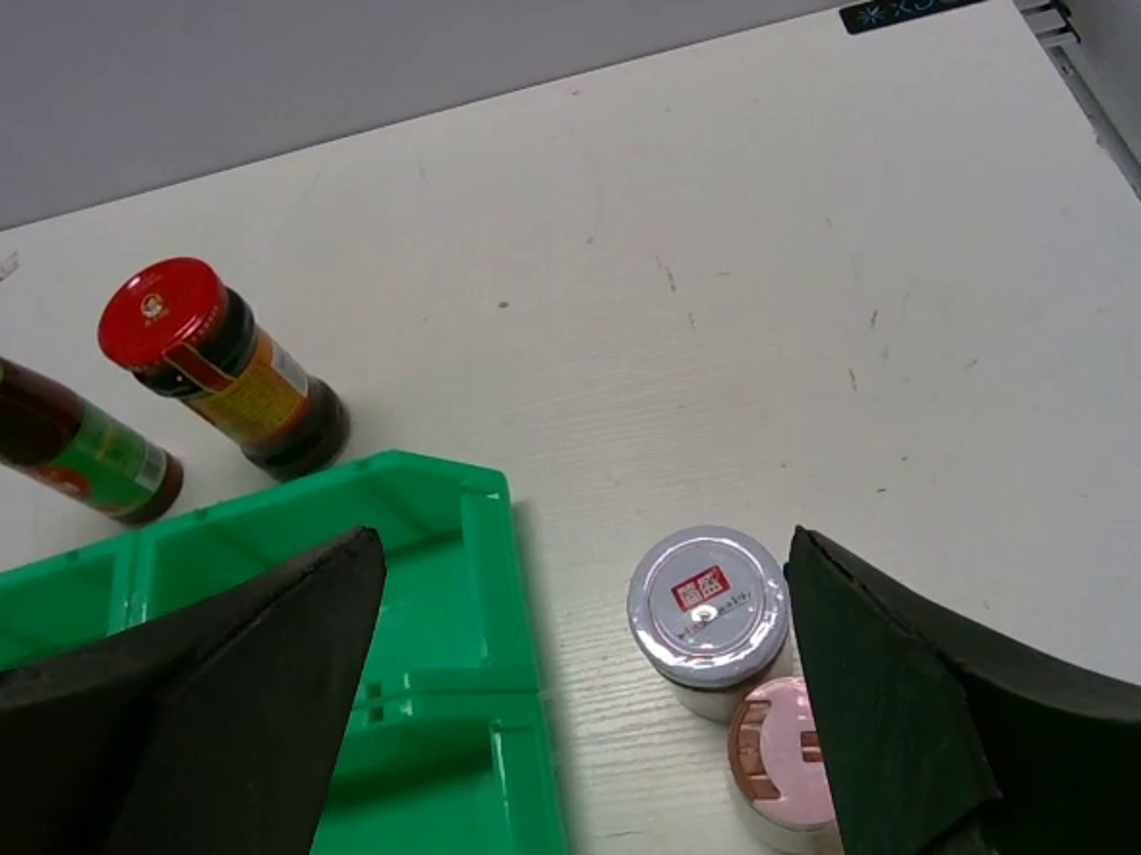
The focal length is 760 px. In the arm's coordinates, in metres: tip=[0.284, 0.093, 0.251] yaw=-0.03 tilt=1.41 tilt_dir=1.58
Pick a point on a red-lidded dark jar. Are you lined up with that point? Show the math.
Red-lidded dark jar: pixel (178, 327)
Where the gripper would land if lowered straight down: (720, 746)
Offset right in the picture ≈ -0.235 m
Offset up in the picture ≈ 0.175 m
Picture right, in the arm's axes = (cos(yaw), sin(yaw)) = (cos(-0.03), sin(-0.03)) = (1.000, -0.030)
Picture up, in the arm's axes = (-sin(yaw), cos(yaw)) = (0.030, 1.000)
Move = offset right · picture right + offset up · picture up = -0.235 · (1.000, -0.030) + 0.175 · (0.030, 1.000) = (-0.230, 0.182) m
Goal = tip + move = (0.284, 0.093) + (-0.230, 0.182) = (0.054, 0.275) m
Distance to move = √((-0.230)² + 0.182²) = 0.293 m
Lined up (within 0.02 m)? 0.293 ≥ 0.02, so no
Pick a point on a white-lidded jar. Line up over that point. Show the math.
White-lidded jar: pixel (706, 592)
Where the gripper would land if lowered straight down: (720, 746)
Offset right in the picture ≈ 0.008 m
Offset up in the picture ≈ 0.040 m
Picture right, in the arm's axes = (cos(yaw), sin(yaw)) = (cos(-0.03), sin(-0.03)) = (1.000, -0.030)
Picture up, in the arm's axes = (-sin(yaw), cos(yaw)) = (0.030, 1.000)
Move = offset right · picture right + offset up · picture up = 0.008 · (1.000, -0.030) + 0.040 · (0.030, 1.000) = (0.009, 0.040) m
Goal = tip + move = (0.284, 0.093) + (0.009, 0.040) = (0.293, 0.133) m
Distance to move = √(0.009² + 0.040²) = 0.041 m
Already lined up (within 0.02 m)? 0.041 ≥ 0.02, so no
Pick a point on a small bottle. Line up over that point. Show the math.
Small bottle: pixel (55, 434)
Where the gripper would land if lowered straight down: (720, 746)
Offset right in the picture ≈ -0.342 m
Offset up in the picture ≈ 0.153 m
Picture right, in the arm's axes = (cos(yaw), sin(yaw)) = (cos(-0.03), sin(-0.03)) = (1.000, -0.030)
Picture up, in the arm's axes = (-sin(yaw), cos(yaw)) = (0.030, 1.000)
Move = offset right · picture right + offset up · picture up = -0.342 · (1.000, -0.030) + 0.153 · (0.030, 1.000) = (-0.337, 0.163) m
Goal = tip + move = (0.284, 0.093) + (-0.337, 0.163) = (-0.053, 0.256) m
Distance to move = √((-0.337)² + 0.163²) = 0.374 m
Already lined up (within 0.02 m)? 0.374 ≥ 0.02, so no
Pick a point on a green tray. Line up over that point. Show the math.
Green tray: pixel (441, 825)
Where the gripper would land if lowered straight down: (720, 746)
Offset right in the picture ≈ -0.134 m
Offset up in the picture ≈ -0.033 m
Picture right, in the arm's axes = (cos(yaw), sin(yaw)) = (cos(-0.03), sin(-0.03)) = (1.000, -0.030)
Picture up, in the arm's axes = (-sin(yaw), cos(yaw)) = (0.030, 1.000)
Move = offset right · picture right + offset up · picture up = -0.134 · (1.000, -0.030) + (-0.033) · (0.030, 1.000) = (-0.135, -0.029) m
Goal = tip + move = (0.284, 0.093) + (-0.135, -0.029) = (0.149, 0.064) m
Distance to move = √((-0.135)² + (-0.029)²) = 0.138 m
Already lined up (within 0.02 m)? 0.138 ≥ 0.02, so no
